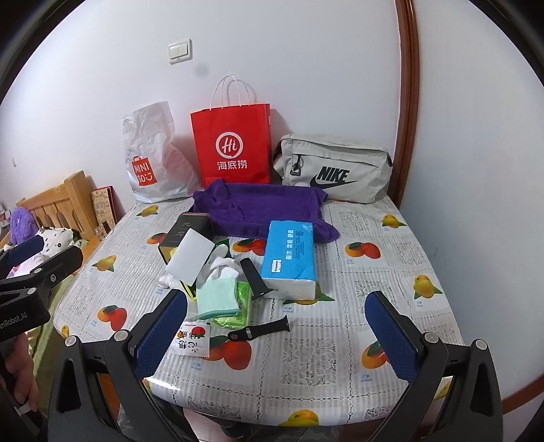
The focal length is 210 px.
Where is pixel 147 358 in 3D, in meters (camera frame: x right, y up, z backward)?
(-0.051, -0.050, -0.060)

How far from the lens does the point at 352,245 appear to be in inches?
17.67

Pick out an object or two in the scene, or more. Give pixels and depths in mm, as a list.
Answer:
- black watch strap (260, 332): 290 mm
- blue tissue pack (289, 258): 343 mm
- purple towel (262, 207): 580 mm
- green cloth (218, 298): 299 mm

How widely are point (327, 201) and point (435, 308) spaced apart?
42.5cm

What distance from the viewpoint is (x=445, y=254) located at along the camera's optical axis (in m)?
0.48

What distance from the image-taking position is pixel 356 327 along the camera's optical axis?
11.56 inches

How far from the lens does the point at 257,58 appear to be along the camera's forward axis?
513 mm

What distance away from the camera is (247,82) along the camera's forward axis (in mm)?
565

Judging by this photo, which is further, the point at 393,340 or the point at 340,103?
the point at 340,103

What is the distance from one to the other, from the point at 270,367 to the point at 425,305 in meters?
0.30

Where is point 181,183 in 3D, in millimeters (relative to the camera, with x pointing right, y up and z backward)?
(-305, 155, -613)

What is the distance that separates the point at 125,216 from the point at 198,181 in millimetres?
290

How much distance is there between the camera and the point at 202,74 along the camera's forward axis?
53.5 centimetres

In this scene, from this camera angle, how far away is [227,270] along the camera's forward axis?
1.076 ft

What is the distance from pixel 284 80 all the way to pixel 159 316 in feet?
2.38

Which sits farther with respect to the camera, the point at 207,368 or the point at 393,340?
the point at 207,368

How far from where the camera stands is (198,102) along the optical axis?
598mm

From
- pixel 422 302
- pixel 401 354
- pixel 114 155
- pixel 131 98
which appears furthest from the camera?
pixel 114 155
